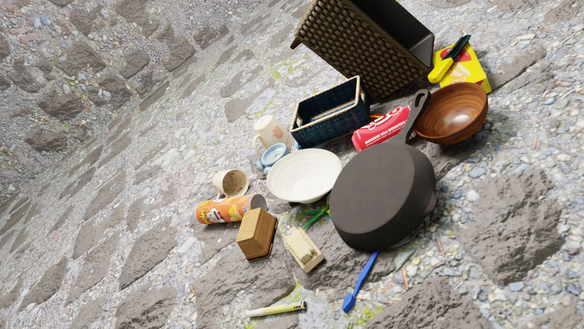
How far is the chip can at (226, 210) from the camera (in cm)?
108.9
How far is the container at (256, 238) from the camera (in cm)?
95.7
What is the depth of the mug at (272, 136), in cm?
119.8
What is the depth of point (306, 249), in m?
0.837
